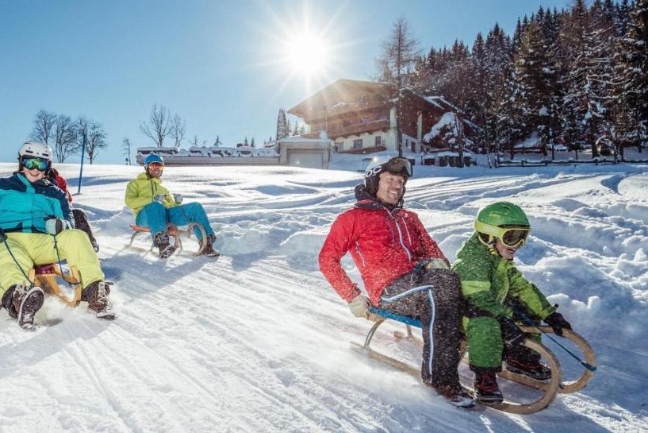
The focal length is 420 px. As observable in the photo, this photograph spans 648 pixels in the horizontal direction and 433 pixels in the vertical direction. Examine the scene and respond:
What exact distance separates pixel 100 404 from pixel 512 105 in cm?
4509

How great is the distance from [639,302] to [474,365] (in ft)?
7.99

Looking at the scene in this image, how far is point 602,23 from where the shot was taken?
44.7 metres

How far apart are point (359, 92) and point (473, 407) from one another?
1843 inches

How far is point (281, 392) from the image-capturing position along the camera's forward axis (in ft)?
8.32

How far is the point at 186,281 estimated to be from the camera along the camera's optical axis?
4.97m

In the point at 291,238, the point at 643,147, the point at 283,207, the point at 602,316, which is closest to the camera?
the point at 602,316

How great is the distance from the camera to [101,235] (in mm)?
8387

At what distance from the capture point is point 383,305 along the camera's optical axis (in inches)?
120

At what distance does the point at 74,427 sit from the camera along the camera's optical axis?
199 cm

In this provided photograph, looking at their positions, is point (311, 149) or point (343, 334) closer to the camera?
point (343, 334)

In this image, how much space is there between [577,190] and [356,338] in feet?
25.1

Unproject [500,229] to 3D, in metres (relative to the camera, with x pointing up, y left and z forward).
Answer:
(-0.09, -1.13, 2.85)

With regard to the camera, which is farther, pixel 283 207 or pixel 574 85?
pixel 574 85

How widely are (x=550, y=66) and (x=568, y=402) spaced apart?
42439 millimetres

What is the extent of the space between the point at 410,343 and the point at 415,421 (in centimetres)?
122

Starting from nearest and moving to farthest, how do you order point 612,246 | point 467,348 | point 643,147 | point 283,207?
1. point 467,348
2. point 612,246
3. point 283,207
4. point 643,147

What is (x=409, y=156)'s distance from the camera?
39.2 meters

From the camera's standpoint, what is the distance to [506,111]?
43.1 metres

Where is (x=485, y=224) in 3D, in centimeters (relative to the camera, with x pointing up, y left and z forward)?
(-6, -105, 290)

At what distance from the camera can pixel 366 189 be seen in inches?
134

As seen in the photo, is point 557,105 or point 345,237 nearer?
point 345,237

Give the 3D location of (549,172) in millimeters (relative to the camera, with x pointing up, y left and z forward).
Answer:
(1602, -8322, 16722)
